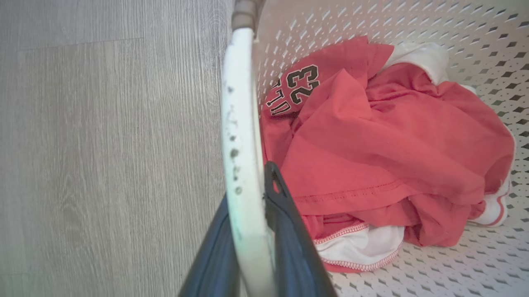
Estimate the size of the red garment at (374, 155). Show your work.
True span ≈ 22.6 cm
Endpoints: (268, 95), (478, 214)
Span in the image = √((478 - 268)² + (214 - 95)²) = 241 px
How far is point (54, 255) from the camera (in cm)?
25.4
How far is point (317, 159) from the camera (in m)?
0.158
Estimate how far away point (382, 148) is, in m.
0.143
